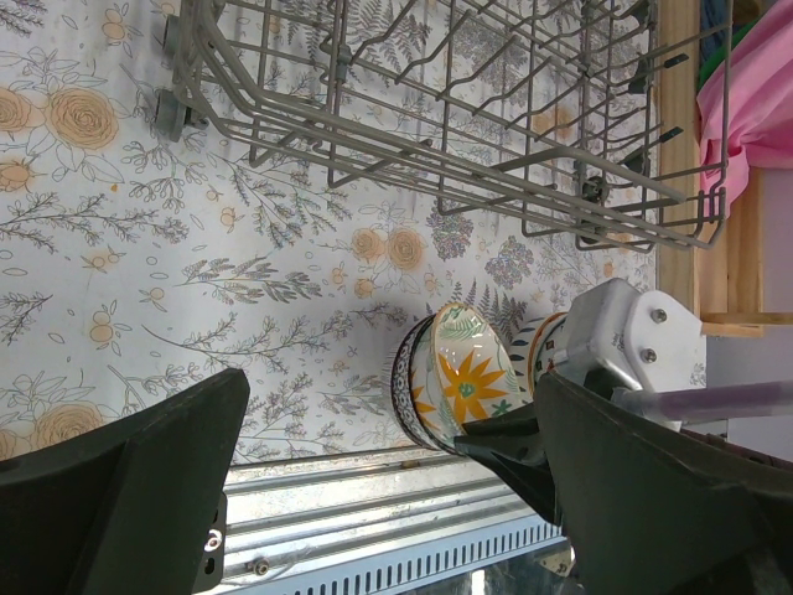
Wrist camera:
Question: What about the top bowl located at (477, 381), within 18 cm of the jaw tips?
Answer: nope

